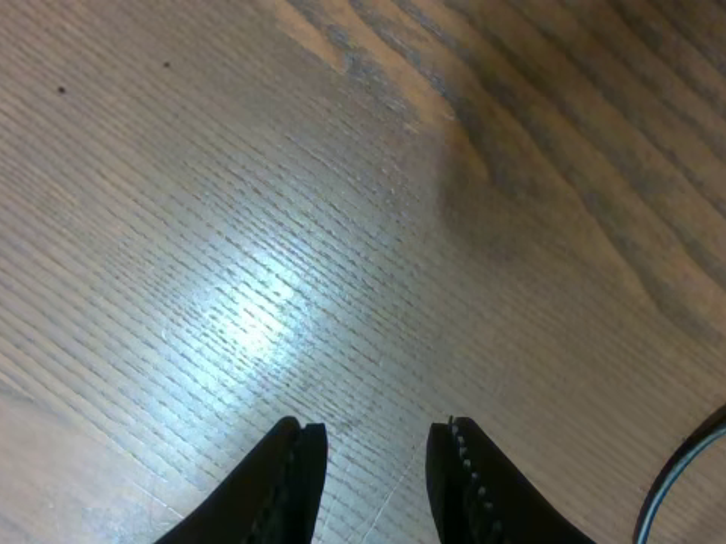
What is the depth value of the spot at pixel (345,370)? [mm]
It's 193 mm away.

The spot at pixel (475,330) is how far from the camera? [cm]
It's 18.3 cm away.

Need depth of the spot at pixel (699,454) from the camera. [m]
The depth is 0.188 m.

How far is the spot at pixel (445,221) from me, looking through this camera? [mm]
Roughly 174 mm.

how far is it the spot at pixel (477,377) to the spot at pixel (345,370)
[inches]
About 2.0 in, straight-line.

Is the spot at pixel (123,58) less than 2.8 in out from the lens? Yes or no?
no

